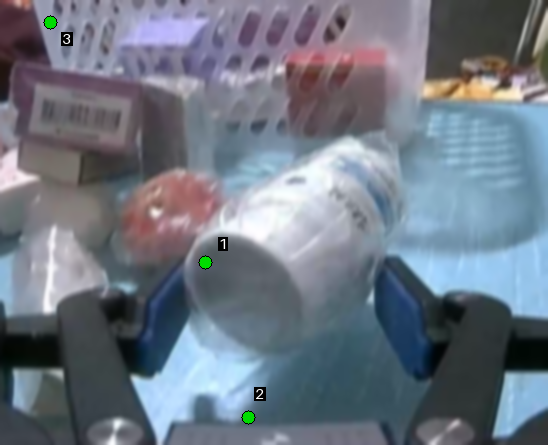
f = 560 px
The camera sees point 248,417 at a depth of 15.9cm.
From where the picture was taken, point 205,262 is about 11.8cm away.
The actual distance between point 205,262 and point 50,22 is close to 29.5cm.
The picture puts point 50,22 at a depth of 33.9cm.
